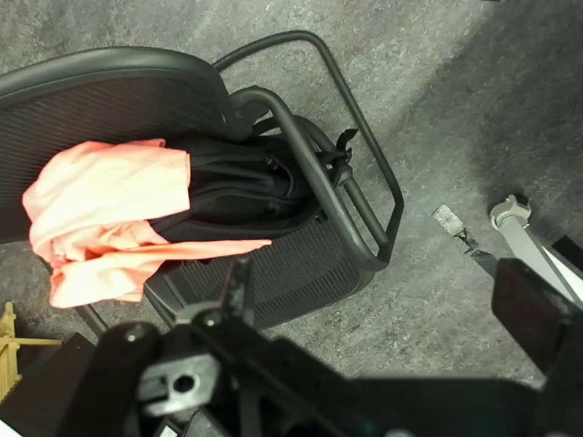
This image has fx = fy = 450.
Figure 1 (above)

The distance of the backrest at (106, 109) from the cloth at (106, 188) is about 0.09 metres.
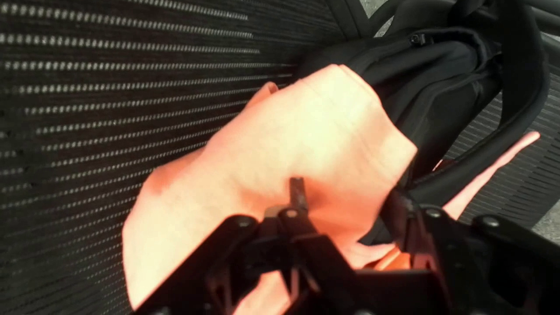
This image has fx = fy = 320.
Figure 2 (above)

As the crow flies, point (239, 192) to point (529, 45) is 0.35 metres.
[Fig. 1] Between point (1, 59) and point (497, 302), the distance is 1.83 metres.
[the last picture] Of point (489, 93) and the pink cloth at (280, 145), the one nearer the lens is the pink cloth at (280, 145).
